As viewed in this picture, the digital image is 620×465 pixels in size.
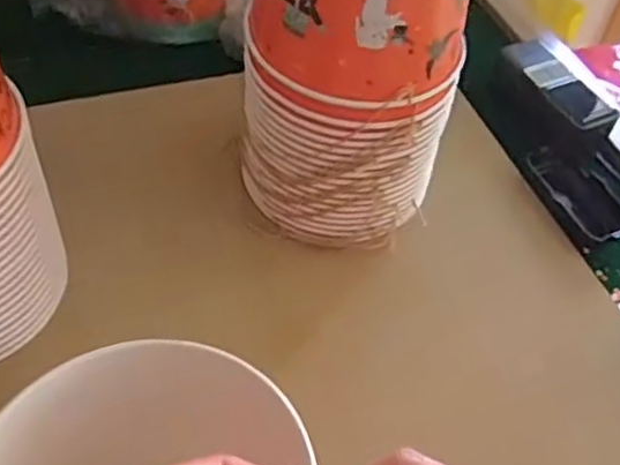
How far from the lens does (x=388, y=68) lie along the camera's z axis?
46.9 centimetres

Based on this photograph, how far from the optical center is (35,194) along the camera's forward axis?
50.5 centimetres

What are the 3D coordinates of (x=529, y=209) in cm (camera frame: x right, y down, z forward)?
(19.0, -2.0, 62.0)

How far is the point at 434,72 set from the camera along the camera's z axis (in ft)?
1.626

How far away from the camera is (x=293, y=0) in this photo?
0.455m

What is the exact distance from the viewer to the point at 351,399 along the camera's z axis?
1.867 ft

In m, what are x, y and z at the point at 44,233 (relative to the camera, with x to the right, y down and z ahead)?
(-0.192, 0.001, 0.522)

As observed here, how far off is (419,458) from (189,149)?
388 millimetres

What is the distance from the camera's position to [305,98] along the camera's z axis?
1.647 ft

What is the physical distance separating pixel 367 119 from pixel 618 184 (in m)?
0.295

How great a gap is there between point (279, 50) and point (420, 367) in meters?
0.264

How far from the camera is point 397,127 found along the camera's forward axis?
0.497m

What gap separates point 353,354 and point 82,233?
243 mm

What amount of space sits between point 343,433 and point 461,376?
10.2 cm

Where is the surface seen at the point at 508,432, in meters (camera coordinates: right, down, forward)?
(0.145, 0.146, 0.525)

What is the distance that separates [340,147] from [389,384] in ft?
0.629

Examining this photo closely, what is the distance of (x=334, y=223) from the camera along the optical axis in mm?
581

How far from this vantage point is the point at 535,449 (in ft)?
1.692
